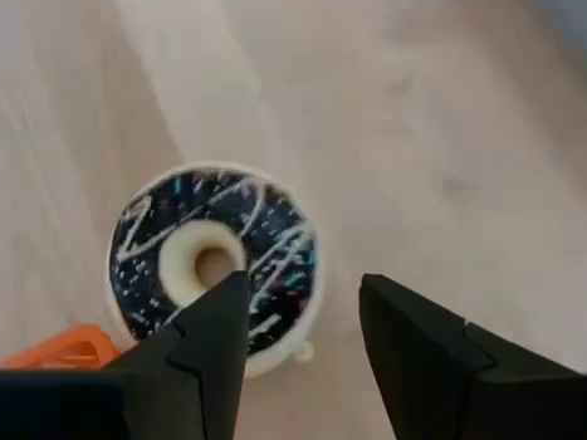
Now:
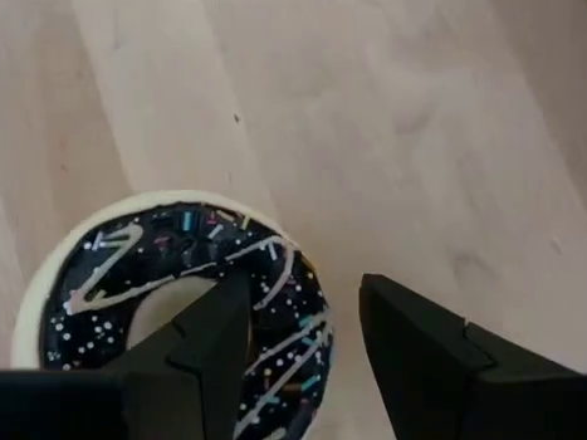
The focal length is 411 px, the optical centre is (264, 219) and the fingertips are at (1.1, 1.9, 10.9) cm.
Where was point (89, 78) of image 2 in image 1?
[143, 81]
